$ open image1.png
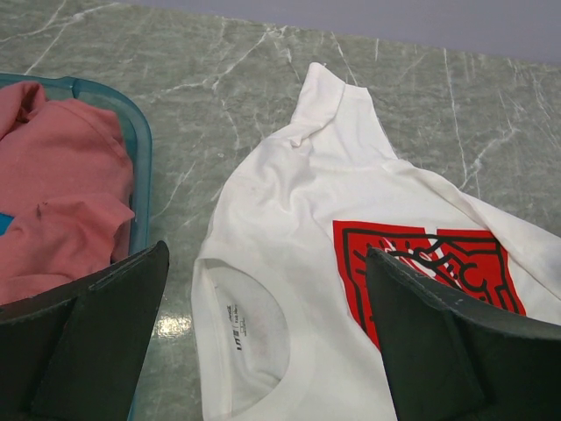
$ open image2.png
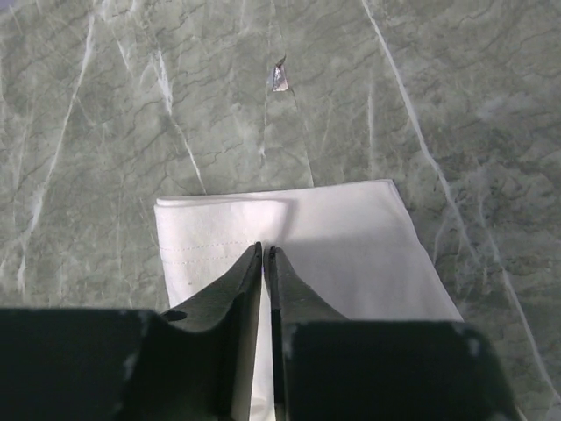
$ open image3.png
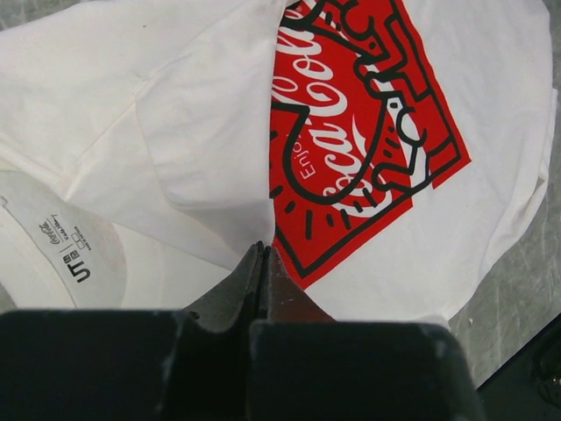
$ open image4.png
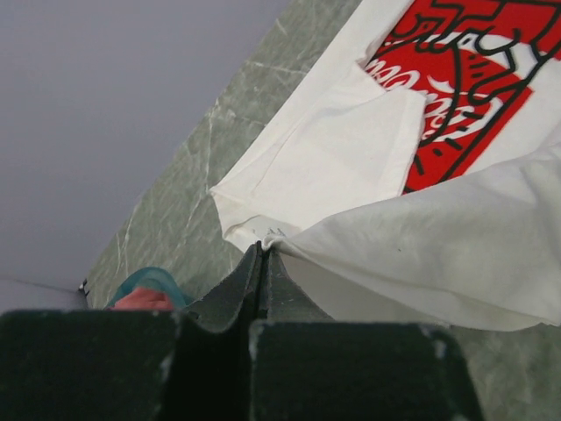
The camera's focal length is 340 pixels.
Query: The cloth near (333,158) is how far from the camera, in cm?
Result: 42.5 centimeters.
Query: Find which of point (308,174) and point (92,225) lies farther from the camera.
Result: Point (92,225).
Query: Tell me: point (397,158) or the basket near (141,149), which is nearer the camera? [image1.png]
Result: The basket near (141,149).
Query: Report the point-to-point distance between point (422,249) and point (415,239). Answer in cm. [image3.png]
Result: 1.3 centimeters.
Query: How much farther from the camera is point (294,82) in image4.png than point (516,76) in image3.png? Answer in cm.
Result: 11.3 centimeters.
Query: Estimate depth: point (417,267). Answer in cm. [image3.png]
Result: 34.8 centimeters.
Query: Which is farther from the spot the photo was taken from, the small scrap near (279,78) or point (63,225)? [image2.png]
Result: Point (63,225).
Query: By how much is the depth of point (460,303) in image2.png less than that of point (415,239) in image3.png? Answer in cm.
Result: 21.1 centimeters.
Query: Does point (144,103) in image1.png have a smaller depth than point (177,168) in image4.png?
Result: Yes.
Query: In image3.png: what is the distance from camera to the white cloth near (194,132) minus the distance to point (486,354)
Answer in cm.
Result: -13.0 centimeters.
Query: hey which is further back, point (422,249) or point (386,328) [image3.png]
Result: Point (422,249).
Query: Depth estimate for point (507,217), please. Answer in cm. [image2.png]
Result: 13.2 centimeters.
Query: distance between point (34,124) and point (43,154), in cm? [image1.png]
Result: 3.3 centimeters.
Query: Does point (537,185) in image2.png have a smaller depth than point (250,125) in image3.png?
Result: Yes.
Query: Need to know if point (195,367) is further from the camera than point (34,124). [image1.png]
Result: Yes.
